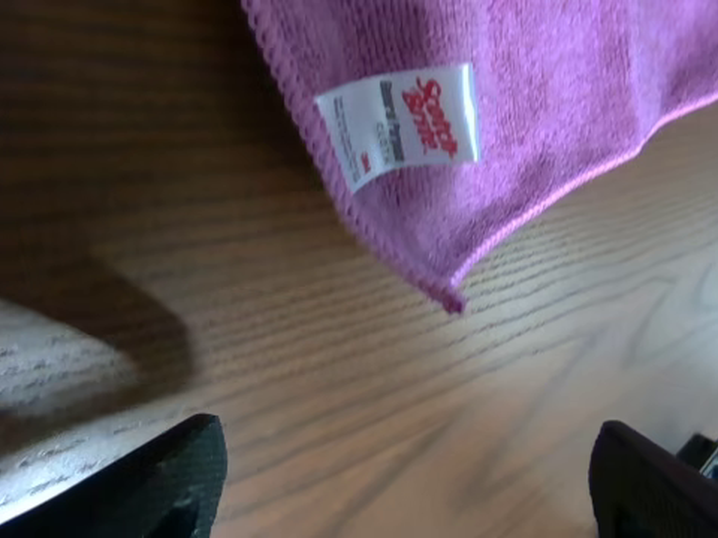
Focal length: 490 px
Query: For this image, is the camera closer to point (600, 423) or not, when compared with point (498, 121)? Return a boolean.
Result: false
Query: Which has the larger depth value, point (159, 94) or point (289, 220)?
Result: point (289, 220)
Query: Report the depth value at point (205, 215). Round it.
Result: 0.10 metres
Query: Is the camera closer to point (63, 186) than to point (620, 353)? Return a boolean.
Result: true
